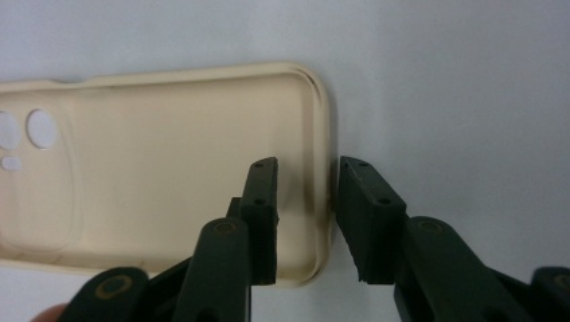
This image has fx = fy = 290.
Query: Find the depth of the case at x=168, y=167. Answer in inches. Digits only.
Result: 4.9
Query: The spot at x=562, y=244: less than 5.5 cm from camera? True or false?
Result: False.
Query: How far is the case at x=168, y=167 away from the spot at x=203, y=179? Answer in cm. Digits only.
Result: 1.6
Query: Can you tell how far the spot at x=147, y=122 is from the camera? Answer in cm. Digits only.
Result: 12.2
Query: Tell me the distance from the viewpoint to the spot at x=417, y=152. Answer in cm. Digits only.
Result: 10.4
